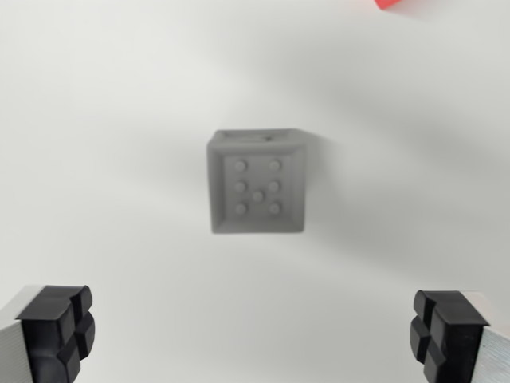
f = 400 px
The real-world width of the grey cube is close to 5 cm.
